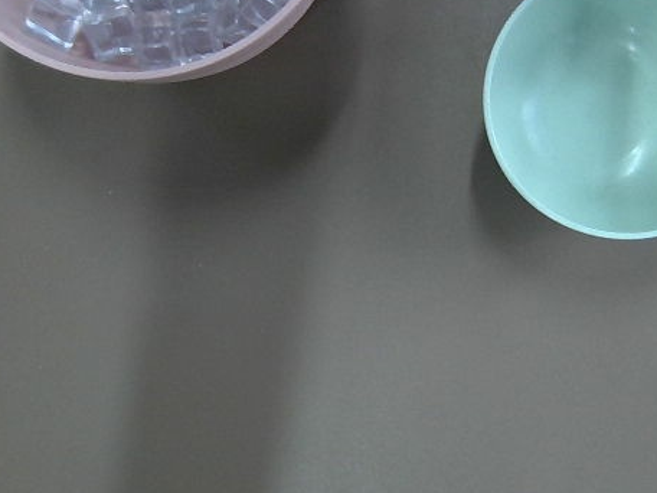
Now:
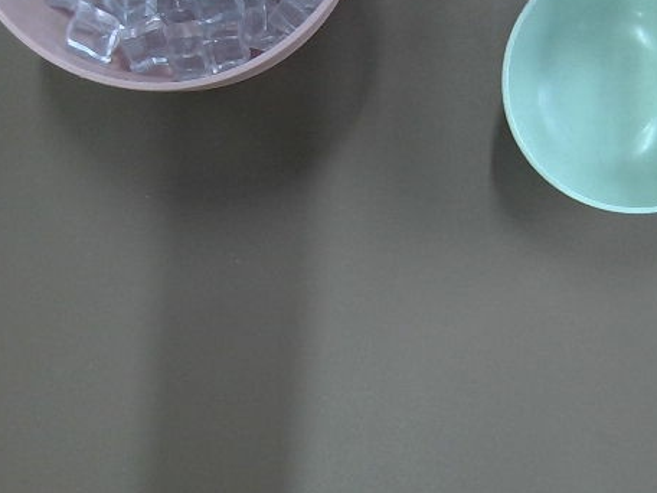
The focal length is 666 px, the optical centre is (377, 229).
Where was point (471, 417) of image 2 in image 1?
[436, 442]
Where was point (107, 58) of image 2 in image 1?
[69, 43]
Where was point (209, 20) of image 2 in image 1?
[180, 10]
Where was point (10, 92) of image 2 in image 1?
out of view
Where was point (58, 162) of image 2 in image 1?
[18, 150]
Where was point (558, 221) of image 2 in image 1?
[537, 241]
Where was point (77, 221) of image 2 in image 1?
[34, 213]
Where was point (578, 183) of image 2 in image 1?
[559, 204]
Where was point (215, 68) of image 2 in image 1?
[183, 60]
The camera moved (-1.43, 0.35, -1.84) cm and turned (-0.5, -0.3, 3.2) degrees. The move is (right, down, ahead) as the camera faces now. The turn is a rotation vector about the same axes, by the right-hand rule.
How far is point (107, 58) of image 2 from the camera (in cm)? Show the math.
Same point in image 1: (69, 43)
Lens distortion: small
With the camera's turn undone = (69, 43) rotated by (0.5, 0.3, -3.2) degrees = (62, 55)
Disparity in x = 62 - 107 = -45 px
Pixels from centre = 62 - 377 = -315 px
Depth = (focal length * move right - pixels from centre * move ahead) / disparity = (666 * (-1.43) - (-315) * (-1.84)) / (-45) = (-952.38 - 579.6) / (-45) = -1531.98 / (-45) = 34.0 cm
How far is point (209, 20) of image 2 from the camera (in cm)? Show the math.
Same point in image 1: (180, 10)
Lens distortion: small
With the camera's turn undone = (180, 10) rotated by (0.5, 0.3, -3.2) degrees = (171, 15)
Disparity in x = 171 - 209 = -38 px
Pixels from centre = 171 - 377 = -206 px
Depth = (focal length * move right - pixels from centre * move ahead) / disparity = (666 * (-1.43) - (-206) * (-1.84)) / (-38) = (-952.38 - 379.04) / (-38) = -1331.42 / (-38) = 35.0 cm
